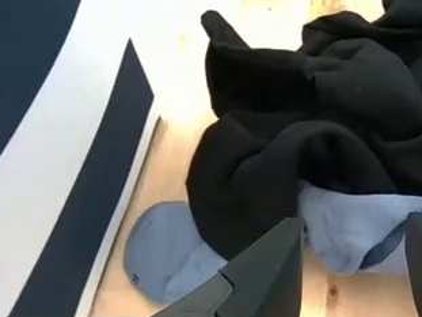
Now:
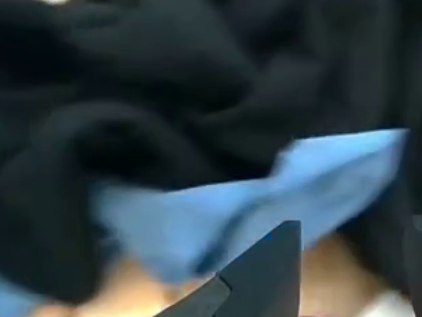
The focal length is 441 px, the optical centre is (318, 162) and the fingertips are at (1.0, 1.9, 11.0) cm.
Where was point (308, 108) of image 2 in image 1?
out of view
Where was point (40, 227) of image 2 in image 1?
[256, 210]
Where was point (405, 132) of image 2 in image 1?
out of view
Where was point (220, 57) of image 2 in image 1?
[409, 100]
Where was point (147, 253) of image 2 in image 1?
[325, 248]
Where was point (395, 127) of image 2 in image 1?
out of view
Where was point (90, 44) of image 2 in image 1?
[321, 81]
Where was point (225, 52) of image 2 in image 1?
[413, 97]
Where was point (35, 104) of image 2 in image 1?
[271, 123]
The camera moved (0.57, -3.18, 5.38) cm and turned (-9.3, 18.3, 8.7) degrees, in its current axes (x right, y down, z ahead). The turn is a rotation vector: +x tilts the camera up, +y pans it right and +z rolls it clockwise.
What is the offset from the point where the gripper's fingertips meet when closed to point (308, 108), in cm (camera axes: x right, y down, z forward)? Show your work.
In image 1: out of view, so can't triangulate
Depth by eye ≈ 20.4 cm
Right of the camera = (x - centre x) * depth / focal length = (308 - 318) * 20.4 / 441 = -0.5 cm
Down from the camera = (y - centre y) * depth / focal length = (108 - 162) * 20.4 / 441 = -2.5 cm
From the fingertips = (right, down, depth) - fingertips = (-0.5, -2.5, 20.4) - (1.0, 1.9, 11.0) = (-1.5, -4.4, 9.4) cm
Between the fingers? no
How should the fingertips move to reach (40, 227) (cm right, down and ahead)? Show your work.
In image 1: (256, 210)
Lens distortion: small
Corrected for the turn = (256, 210) rotated by (9.3, -18.3, -8.7) degrees = (105, 160)
Disparity in y = 160 - 227 = -67 px
Pixels from centre = 160 - 162 = -2 px
Depth = (focal length * move down - pixels from centre * move ahead) / disparity = (441 * (-3.18) - (-2) * 5.38) / (-67) = (-1402.38 - (-10.76)) / (-67) = -1391.62 / (-67) = 20.8 cm
Right of the camera ≈ -13.3 cm
Down from the camera ≈ 3.1 cm
From the fingertips = (right, down, depth) - fingertips = (-13.3, 3.1, 20.8) - (1.0, 1.9, 11.0) = (-14.3, 1.2, 9.8) cm
Between the fingers? no
